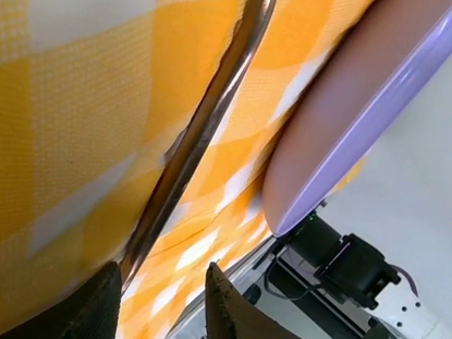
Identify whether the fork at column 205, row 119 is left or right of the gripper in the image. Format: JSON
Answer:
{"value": "right"}
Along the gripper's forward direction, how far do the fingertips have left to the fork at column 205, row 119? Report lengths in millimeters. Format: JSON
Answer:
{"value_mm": 5}
